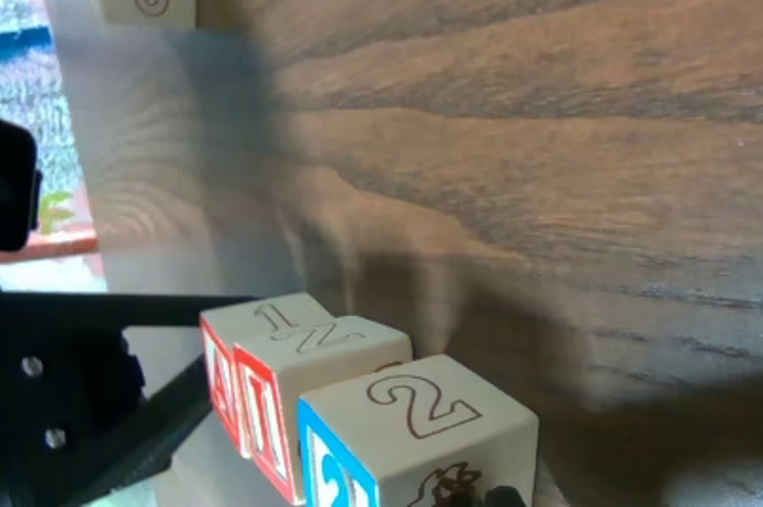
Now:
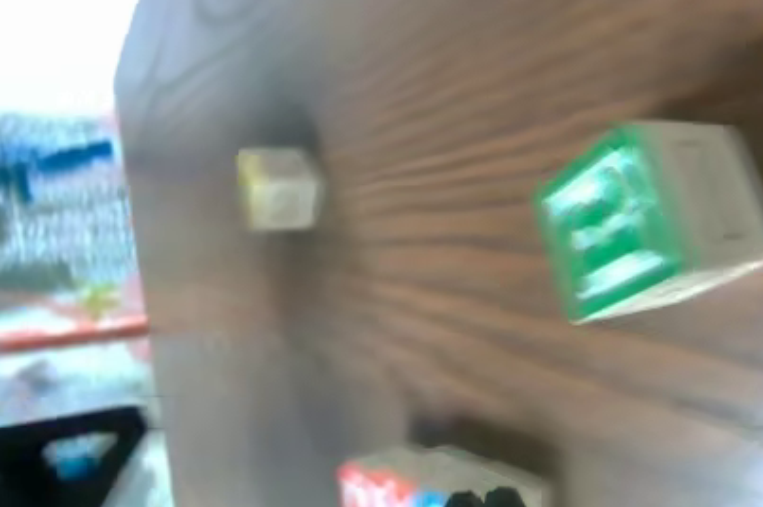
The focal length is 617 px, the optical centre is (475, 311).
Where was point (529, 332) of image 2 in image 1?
[469, 63]
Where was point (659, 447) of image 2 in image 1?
[732, 229]
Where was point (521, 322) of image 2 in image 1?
[456, 49]
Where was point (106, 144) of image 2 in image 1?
[43, 30]
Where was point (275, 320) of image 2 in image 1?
[179, 182]
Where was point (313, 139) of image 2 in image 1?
out of view
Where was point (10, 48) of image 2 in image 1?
out of view
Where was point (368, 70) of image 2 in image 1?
out of view
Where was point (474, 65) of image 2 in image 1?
out of view
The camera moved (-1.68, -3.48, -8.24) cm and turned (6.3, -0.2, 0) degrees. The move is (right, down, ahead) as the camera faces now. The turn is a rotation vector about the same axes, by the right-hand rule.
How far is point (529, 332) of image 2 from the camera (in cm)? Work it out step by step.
Match in image 1: (469, 63)
Lens distortion: small
Corrected for the turn = (469, 63) rotated by (-6.3, 0.2, 0) degrees = (471, 139)
Parallax in y = 139 - 332 = -193 px
Pixels from centre = 139 - 311 = -172 px
Depth = (focal length * move down - pixels from centre * move ahead) / parallax = (617 * (-3.48) - (-172) * (-8.24)) / (-193) = (-2147.16 - 1417.28) / (-193) = -3564.44 / (-193) = 18.5 cm
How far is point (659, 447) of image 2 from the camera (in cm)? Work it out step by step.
Match in image 1: (732, 229)
Lens distortion: small
Corrected for the turn = (732, 229) rotated by (-6.3, 0.2, 0) degrees = (732, 297)
Parallax in y = 297 - 447 = -150 px
Pixels from centre = 297 - 311 = -14 px
Depth = (focal length * move down - pixels from centre * move ahead) / parallax = (617 * (-3.48) - (-14) * (-8.24)) / (-150) = (-2147.16 - 115.36) / (-150) = -2262.52 / (-150) = 15.1 cm
